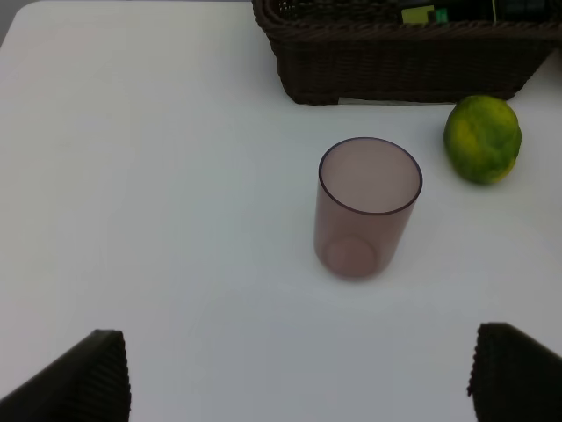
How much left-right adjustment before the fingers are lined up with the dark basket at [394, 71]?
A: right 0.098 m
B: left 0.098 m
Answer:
A: right 0.098 m
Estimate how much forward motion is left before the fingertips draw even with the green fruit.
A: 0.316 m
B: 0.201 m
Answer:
A: 0.316 m
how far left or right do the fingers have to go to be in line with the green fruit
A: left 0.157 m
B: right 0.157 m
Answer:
B: right 0.157 m
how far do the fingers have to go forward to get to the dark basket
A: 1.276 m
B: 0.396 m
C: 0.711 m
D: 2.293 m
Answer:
B: 0.396 m
